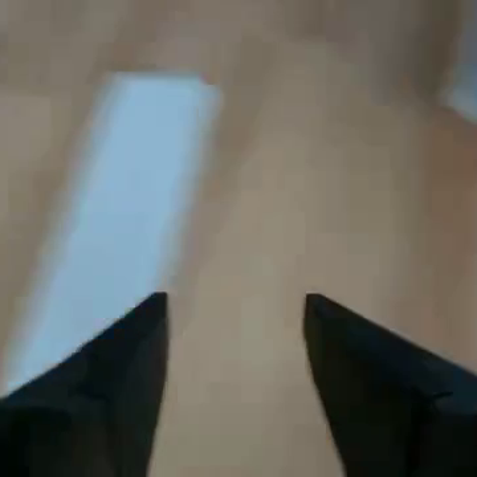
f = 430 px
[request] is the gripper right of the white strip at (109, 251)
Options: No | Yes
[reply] Yes
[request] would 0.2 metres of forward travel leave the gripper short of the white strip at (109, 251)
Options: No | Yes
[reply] No
